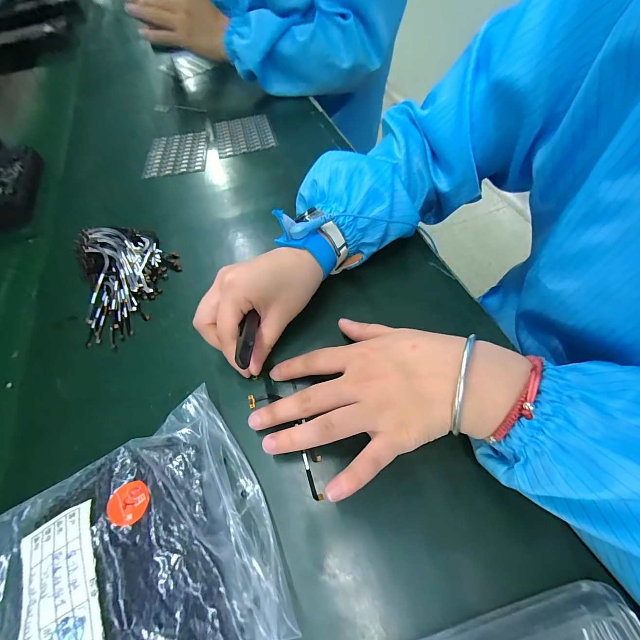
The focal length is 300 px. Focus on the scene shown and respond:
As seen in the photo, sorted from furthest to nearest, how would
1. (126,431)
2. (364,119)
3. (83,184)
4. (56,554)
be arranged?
(364,119)
(83,184)
(126,431)
(56,554)

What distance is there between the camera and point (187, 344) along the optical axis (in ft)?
0.865

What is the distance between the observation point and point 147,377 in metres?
0.249

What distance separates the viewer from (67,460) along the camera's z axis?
0.701ft

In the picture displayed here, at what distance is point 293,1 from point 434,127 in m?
0.412

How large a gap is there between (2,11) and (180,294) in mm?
1351

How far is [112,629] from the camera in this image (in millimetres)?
155

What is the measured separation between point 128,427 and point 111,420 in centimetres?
1.7

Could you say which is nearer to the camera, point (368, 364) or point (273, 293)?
point (368, 364)

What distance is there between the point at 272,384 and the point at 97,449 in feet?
0.426

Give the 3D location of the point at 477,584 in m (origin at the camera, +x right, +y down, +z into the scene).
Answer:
(0.087, 0.146, 0.169)

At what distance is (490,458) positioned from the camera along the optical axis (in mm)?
171

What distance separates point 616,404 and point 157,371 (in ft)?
0.964

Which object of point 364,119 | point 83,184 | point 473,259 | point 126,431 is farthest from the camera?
point 473,259

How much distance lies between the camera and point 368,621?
161mm

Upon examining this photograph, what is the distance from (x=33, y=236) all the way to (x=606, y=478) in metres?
0.557

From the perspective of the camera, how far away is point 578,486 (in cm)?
13.8

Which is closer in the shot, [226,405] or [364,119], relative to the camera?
[226,405]

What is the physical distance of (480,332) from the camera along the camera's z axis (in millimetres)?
248

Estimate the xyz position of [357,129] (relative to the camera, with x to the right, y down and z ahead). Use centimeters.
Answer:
(7.4, -37.3, 59.6)

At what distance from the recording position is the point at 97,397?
0.244 meters

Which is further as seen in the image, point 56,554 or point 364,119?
point 364,119

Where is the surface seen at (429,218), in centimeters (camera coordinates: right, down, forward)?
(12.1, -11.3, 33.9)
